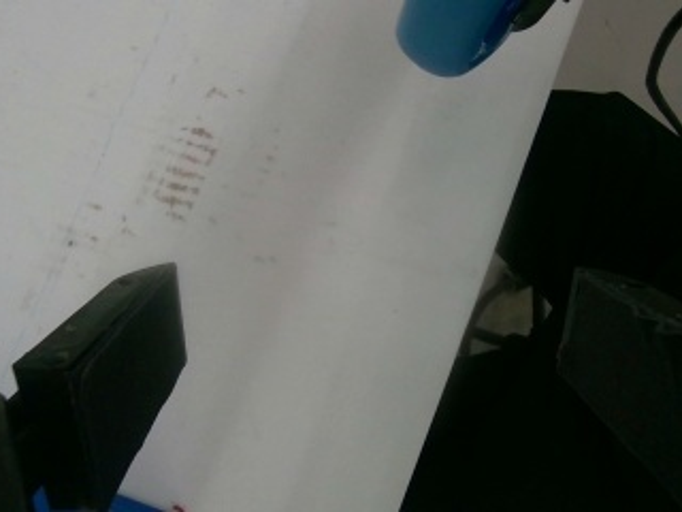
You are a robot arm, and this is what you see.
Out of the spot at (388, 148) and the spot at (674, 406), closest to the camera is the spot at (674, 406).
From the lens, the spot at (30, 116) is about 0.335m away.
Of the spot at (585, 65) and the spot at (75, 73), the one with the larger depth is the spot at (585, 65).
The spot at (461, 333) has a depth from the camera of 0.352m.
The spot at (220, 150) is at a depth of 0.346m.
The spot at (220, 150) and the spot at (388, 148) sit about 0.129m from each other.
